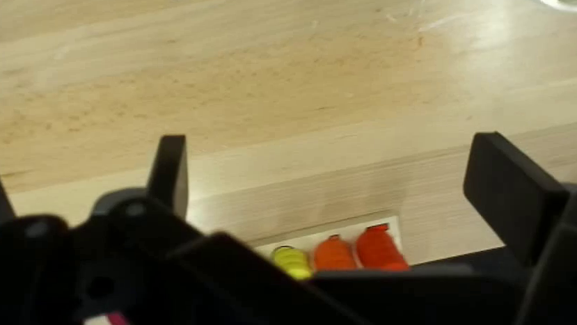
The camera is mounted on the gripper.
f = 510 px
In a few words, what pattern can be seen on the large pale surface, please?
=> Light wood grain
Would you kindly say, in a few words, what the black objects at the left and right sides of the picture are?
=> Gripper fingers
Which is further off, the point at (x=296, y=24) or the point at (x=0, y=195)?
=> the point at (x=0, y=195)
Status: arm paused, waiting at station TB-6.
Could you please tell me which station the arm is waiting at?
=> The arm is waiting at station TB-6.
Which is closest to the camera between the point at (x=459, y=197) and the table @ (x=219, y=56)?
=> the table @ (x=219, y=56)
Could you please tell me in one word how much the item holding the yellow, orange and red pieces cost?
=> Unknown
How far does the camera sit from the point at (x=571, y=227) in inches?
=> ~4.1 inches
